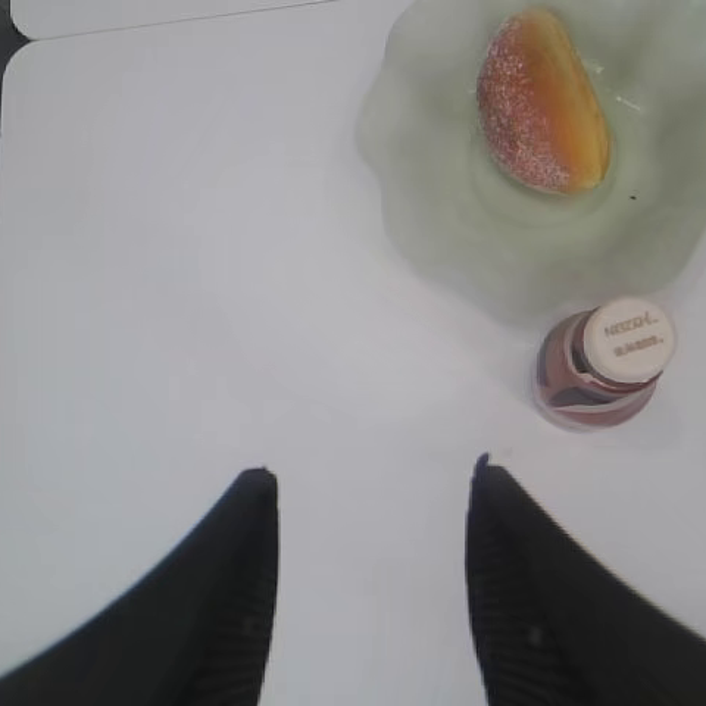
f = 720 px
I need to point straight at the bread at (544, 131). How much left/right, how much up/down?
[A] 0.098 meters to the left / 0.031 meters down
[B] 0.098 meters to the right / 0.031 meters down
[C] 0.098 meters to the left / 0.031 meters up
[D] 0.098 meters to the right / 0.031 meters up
D
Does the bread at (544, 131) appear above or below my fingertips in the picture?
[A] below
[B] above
B
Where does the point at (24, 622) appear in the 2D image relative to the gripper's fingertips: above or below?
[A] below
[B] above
A
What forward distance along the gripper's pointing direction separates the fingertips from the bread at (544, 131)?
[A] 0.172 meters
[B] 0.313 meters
B
